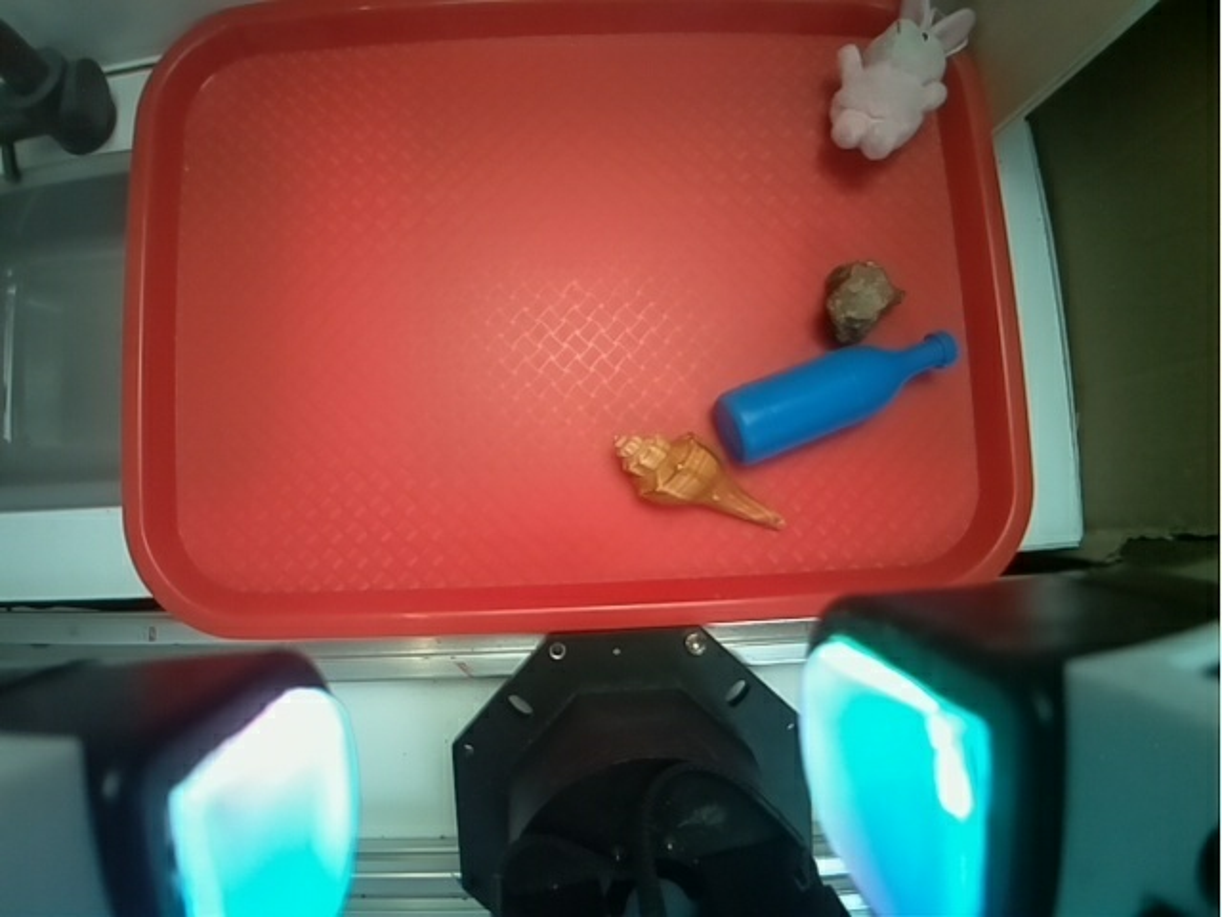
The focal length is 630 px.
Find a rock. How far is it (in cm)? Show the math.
Location: (863, 298)
Opposite edges: (828, 325), (884, 270)
Size in the image = sqrt((884 - 828)^2 + (325 - 270)^2) = 78 px
Physical size ≈ 3.3 cm
Distance = focal length * physical size / size in the image = 630 * 3.3 / 78 = 26.7 cm
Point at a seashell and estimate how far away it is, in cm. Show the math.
Location: (692, 476)
Opposite edges: (694, 505), (707, 444)
Size in the image = sqrt((707 - 694)^2 + (505 - 444)^2) = 62 px
Physical size ≈ 2.8 cm
Distance = focal length * physical size / size in the image = 630 * 2.8 / 62 = 28.5 cm
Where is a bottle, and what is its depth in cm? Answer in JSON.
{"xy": [831, 400], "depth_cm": 26.5}
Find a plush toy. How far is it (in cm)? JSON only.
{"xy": [892, 81], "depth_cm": 27.6}
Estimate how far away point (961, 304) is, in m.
0.302
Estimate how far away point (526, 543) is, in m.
0.291
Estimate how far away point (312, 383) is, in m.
0.293
